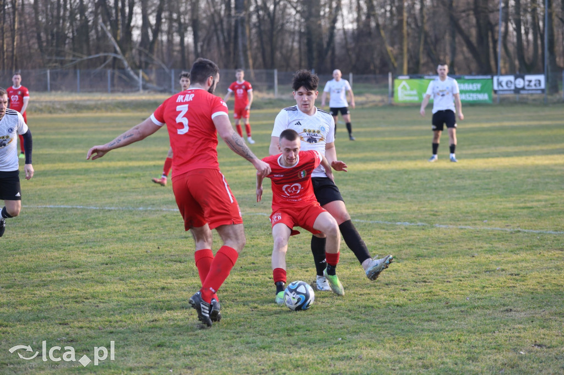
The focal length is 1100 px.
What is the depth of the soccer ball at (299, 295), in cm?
878.1
